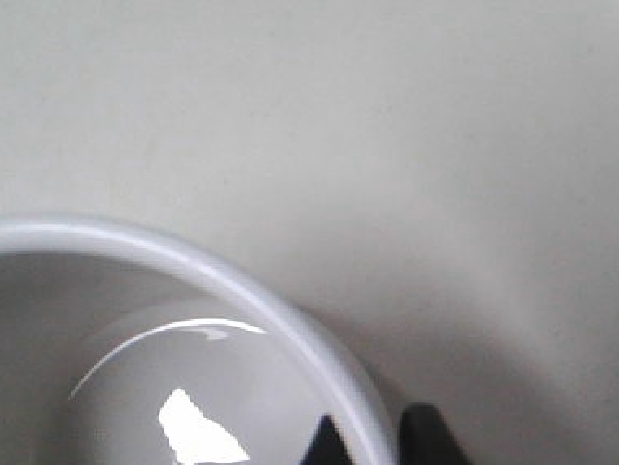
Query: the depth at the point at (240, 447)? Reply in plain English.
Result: It's about 180 millimetres away.
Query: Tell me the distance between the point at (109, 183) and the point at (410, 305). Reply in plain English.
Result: They're about 77 millimetres apart.
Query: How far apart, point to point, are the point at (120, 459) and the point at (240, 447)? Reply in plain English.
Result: Estimated: 26 millimetres.
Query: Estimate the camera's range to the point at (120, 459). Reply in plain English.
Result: Looks like 179 millimetres.
